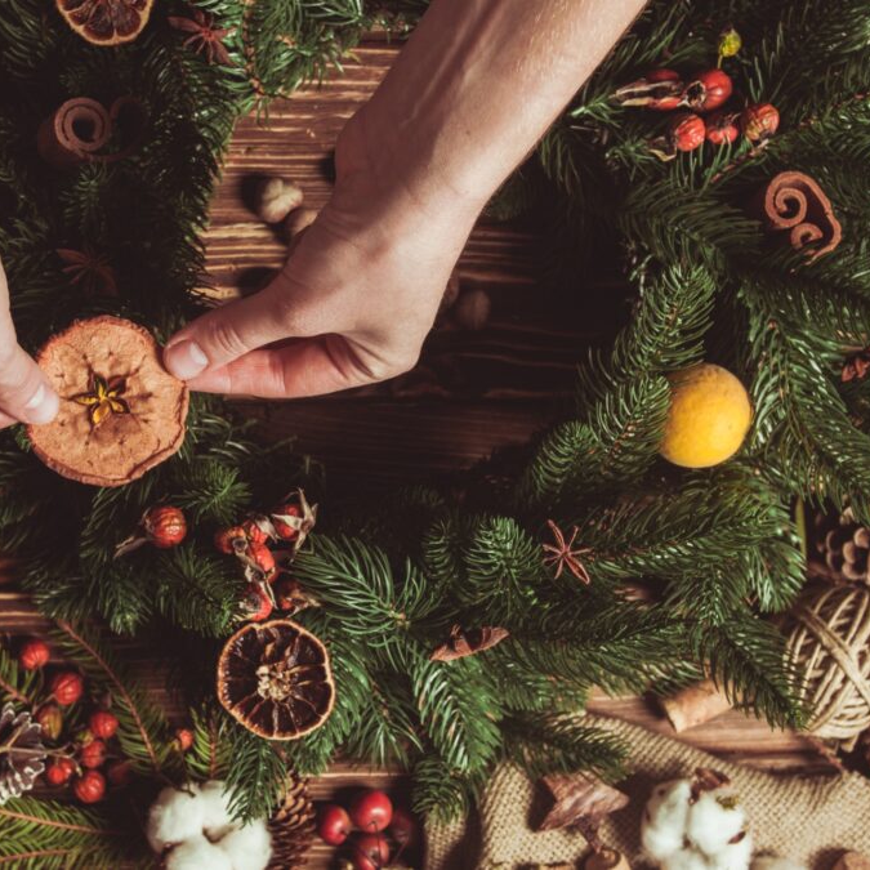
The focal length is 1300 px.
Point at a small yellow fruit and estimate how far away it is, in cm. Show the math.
Position in the image: (705, 416)
Endpoints: (687, 467), (721, 367)
Size in pixels = √((721 − 687)² + (467 − 367)²) = 106 px
Physical size ≈ 3.9 cm
Depth = focal length × physical size / size in pixels = 1300 × 3.9 / 106 = 47.8 cm
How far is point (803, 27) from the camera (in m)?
0.50
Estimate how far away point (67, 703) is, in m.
0.57
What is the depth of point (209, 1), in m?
0.49
